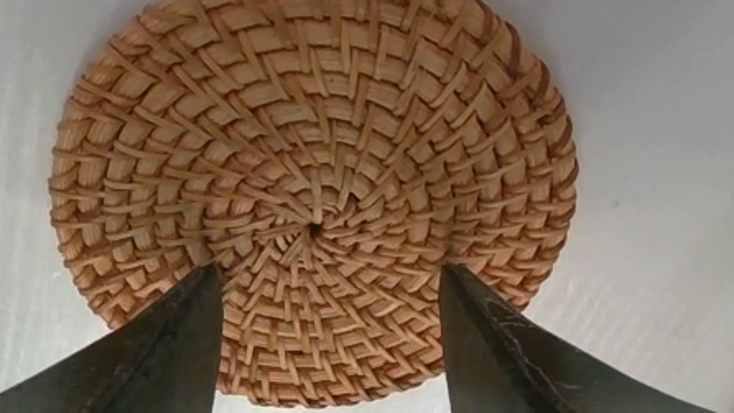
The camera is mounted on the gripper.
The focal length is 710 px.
Determine whether the cork coaster at [316, 143] is within 0.06 m of the end-effector fingertips. Write 1 for yes and 0 for no. 1
